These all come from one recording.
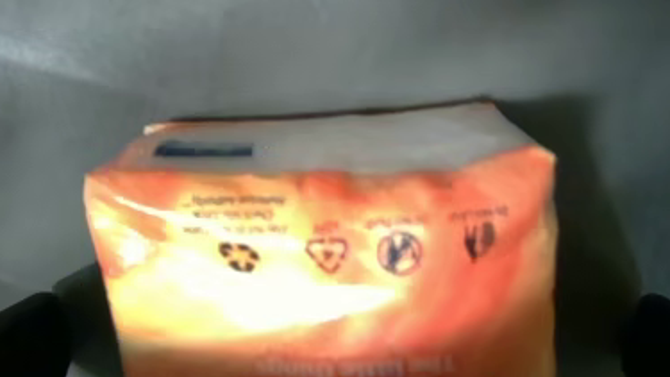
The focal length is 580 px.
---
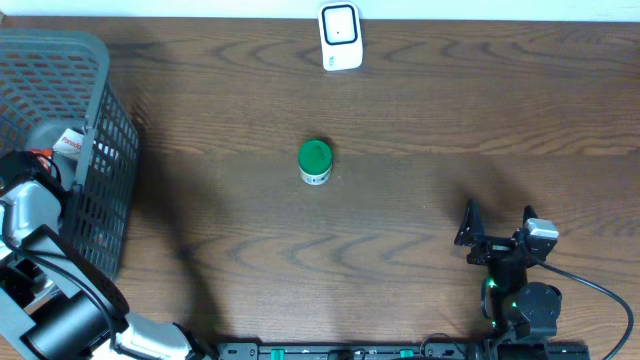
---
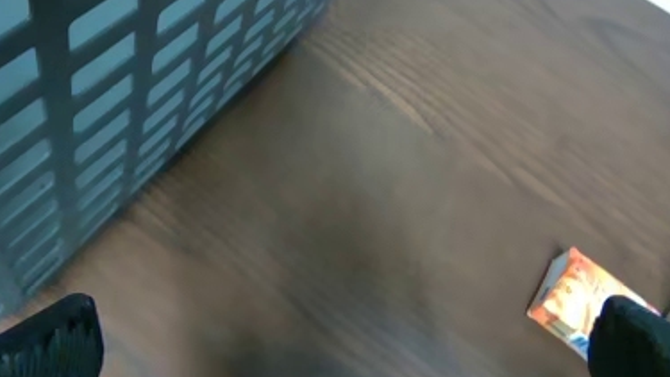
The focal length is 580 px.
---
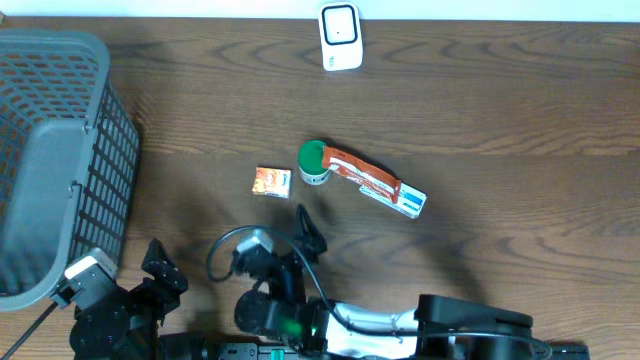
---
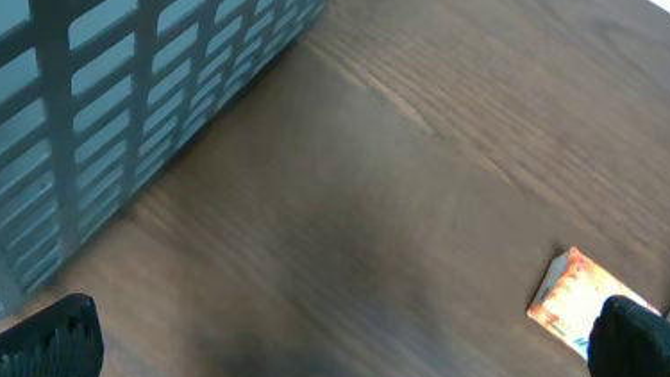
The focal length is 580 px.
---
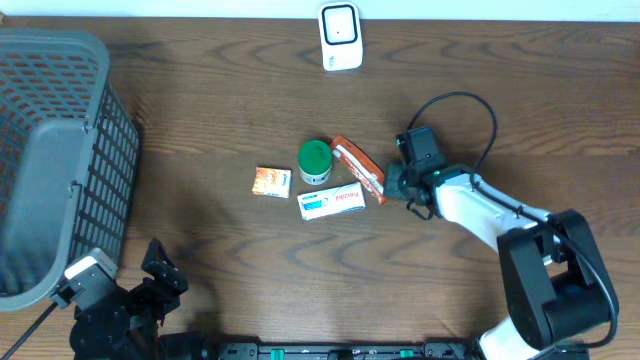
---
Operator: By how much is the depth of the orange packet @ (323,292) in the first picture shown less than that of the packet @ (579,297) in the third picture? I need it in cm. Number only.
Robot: 29.6
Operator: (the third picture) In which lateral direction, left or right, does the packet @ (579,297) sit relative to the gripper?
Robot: right
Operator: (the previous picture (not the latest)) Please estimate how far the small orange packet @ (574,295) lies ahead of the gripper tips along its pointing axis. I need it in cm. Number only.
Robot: 20.7
